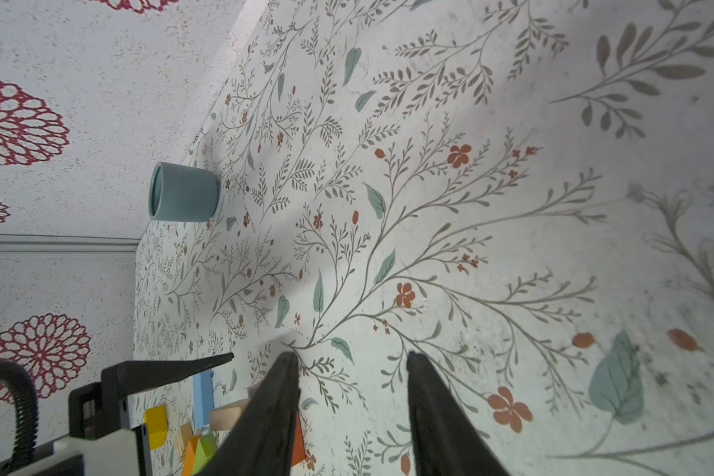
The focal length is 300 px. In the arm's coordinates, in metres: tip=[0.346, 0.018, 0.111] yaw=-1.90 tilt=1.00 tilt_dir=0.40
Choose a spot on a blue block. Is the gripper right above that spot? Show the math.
Blue block: pixel (203, 384)
Where the gripper would land: (484, 326)
Offset right in the image ≈ -0.366 m
Offset up in the image ≈ -0.107 m
Image right, in the arm's axes = (cos(yaw), sin(yaw)) = (cos(-1.90), sin(-1.90)) = (-0.323, -0.946)
Image up, in the arm's axes = (-sin(yaw), cos(yaw)) = (0.946, -0.323)
Move = offset right × image right + offset up × image up = -0.366 × (-0.323, -0.946) + (-0.107) × (0.946, -0.323) = (0.017, 0.381) m
Goal = tip + move = (0.346, 0.018) + (0.017, 0.381) = (0.363, 0.399) m
Length of the move = √(0.017² + 0.381²) = 0.381 m
Lined up (within 0.02 m)? 0.381 ≥ 0.02, so no
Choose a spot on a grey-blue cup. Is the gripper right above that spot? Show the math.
Grey-blue cup: pixel (185, 189)
Where the gripper would land: (484, 326)
Offset right in the image ≈ -0.369 m
Offset up in the image ≈ 0.128 m
Image right, in the arm's axes = (cos(yaw), sin(yaw)) = (cos(-1.90), sin(-1.90)) = (-0.323, -0.946)
Image up, in the arm's axes = (-sin(yaw), cos(yaw)) = (0.946, -0.323)
Move = offset right × image right + offset up × image up = -0.369 × (-0.323, -0.946) + 0.128 × (0.946, -0.323) = (0.240, 0.308) m
Goal = tip + move = (0.346, 0.018) + (0.240, 0.308) = (0.586, 0.326) m
Length of the move = √(0.240² + 0.308²) = 0.390 m
Lined up (within 0.02 m)? 0.390 ≥ 0.02, so no
